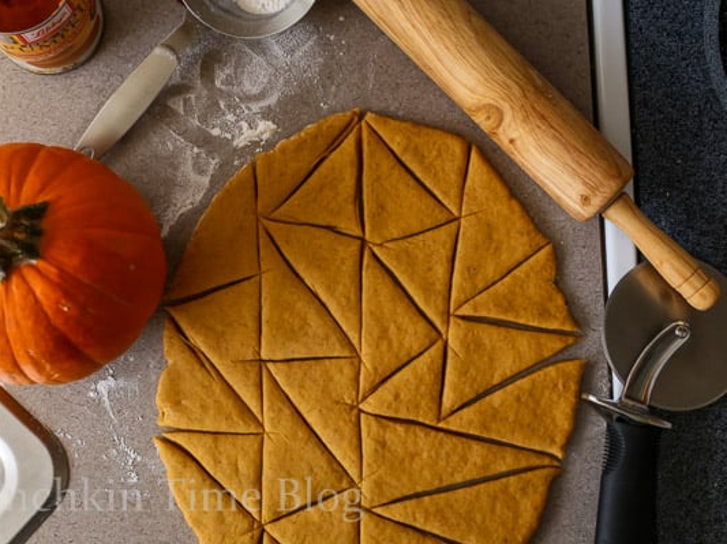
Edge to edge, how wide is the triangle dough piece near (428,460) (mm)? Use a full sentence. The width across the triangle dough piece near (428,460) works out to 63 millimetres.
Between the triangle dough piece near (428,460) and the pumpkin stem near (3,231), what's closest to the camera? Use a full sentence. Looking at the triangle dough piece near (428,460) and the pumpkin stem near (3,231), what sits nearer the lens is the pumpkin stem.
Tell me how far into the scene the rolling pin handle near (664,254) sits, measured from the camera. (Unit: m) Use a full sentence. The camera sees the rolling pin handle near (664,254) at a depth of 0.809 metres.
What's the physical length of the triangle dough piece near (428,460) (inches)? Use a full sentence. Lengthwise, the triangle dough piece near (428,460) comes in at around 5.2 inches.
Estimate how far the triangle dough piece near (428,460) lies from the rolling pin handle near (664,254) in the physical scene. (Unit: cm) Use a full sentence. Taking depth into account, the rolling pin handle near (664,254) and the triangle dough piece near (428,460) are 21.5 centimetres apart.
